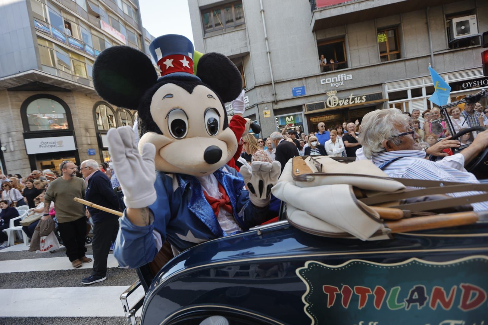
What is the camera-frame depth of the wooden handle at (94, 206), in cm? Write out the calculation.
Opposite edges: (73, 198), (122, 215)
True size across the line of sight ≈ 36.6 cm
Size in the image = √((122 − 73)² + (215 − 198)²) = 52 px
Focal length ≈ 260 px
Distance = focal length × true size ÷ size in the image = 260 × 36.6 ÷ 52 = 183.0 cm
